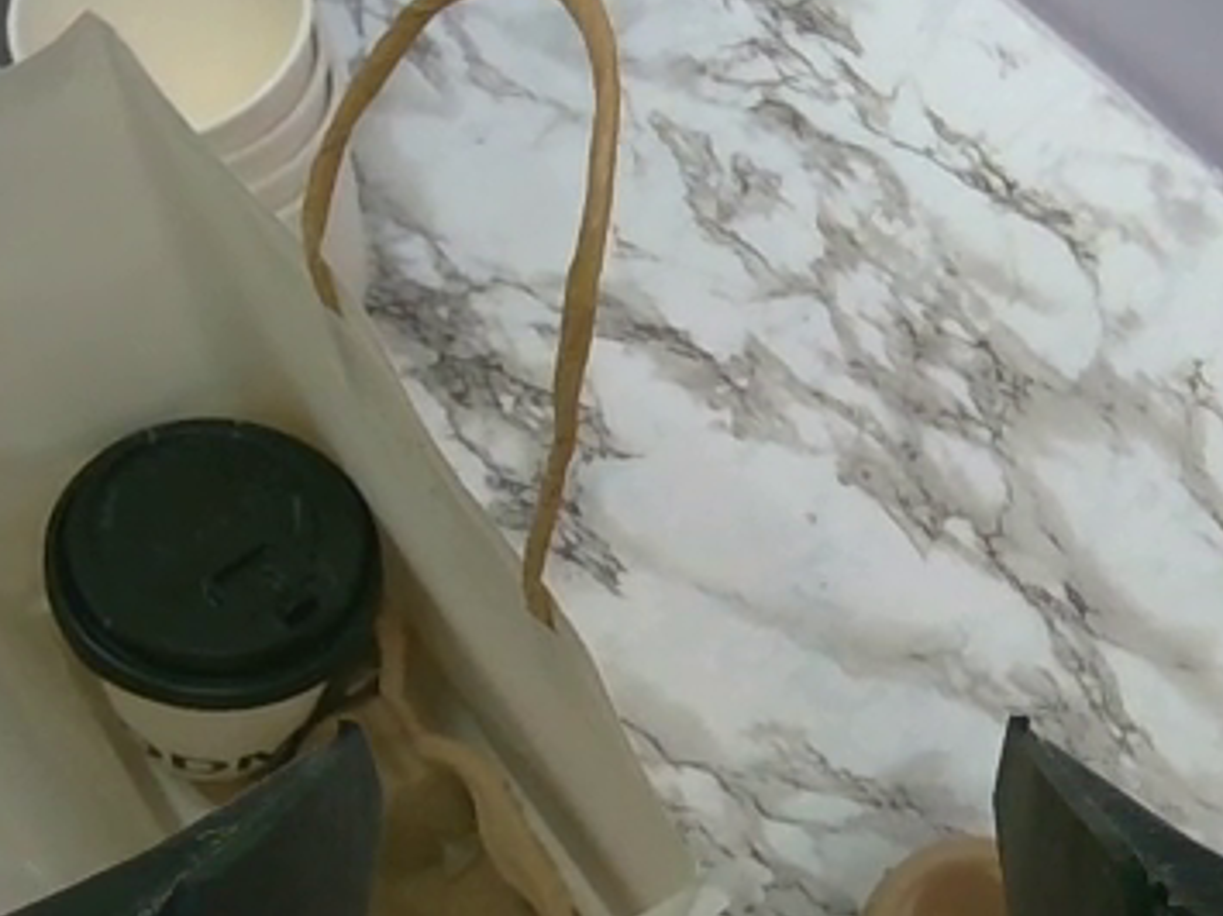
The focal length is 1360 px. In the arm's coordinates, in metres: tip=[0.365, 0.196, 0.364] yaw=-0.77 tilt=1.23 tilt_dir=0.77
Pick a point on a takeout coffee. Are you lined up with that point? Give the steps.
Takeout coffee: pixel (218, 563)
Going straight down, the gripper lands at: (664, 891)
Error right in the image: about -0.121 m
Error up in the image: about 0.105 m
Image right, in the arm's axes = (cos(yaw), sin(yaw)) = (cos(-0.77), sin(-0.77)) = (0.718, -0.696)
Image up, in the arm's axes = (-sin(yaw), cos(yaw)) = (0.696, 0.718)
Move = error right * image right + error up * image up = -0.121 * (0.718, -0.696) + 0.105 * (0.696, 0.718) = (-0.014, 0.160) m
Target = tip + move = (0.365, 0.196) + (-0.014, 0.160) = (0.351, 0.356) m
Distance to move = sqrt((-0.014)^2 + 0.160^2) = 0.161 m
Lined up (within 0.02 m)? 0.161 >= 0.02, so no
